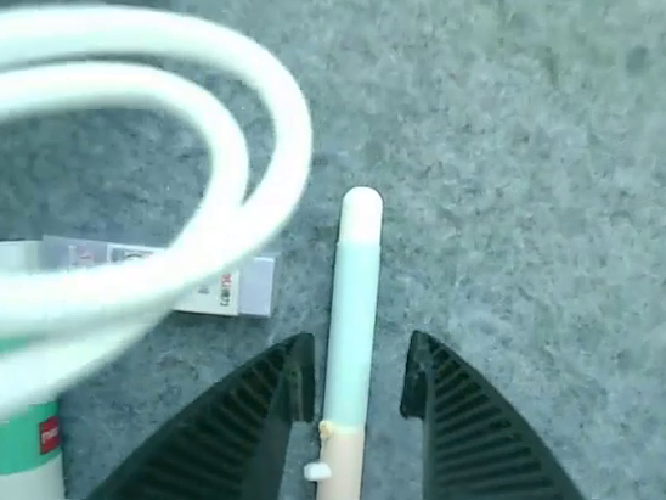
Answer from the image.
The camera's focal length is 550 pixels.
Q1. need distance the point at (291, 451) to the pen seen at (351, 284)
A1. about 2 inches

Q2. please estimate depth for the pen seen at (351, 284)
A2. about 6 inches

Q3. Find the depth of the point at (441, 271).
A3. about 6 inches

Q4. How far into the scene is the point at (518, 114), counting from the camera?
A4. about 6 inches

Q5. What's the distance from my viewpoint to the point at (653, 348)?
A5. about 6 inches

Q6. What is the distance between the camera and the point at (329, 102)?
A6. about 6 inches

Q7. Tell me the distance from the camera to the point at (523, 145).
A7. about 6 inches

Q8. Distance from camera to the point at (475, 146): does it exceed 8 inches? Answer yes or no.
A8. no

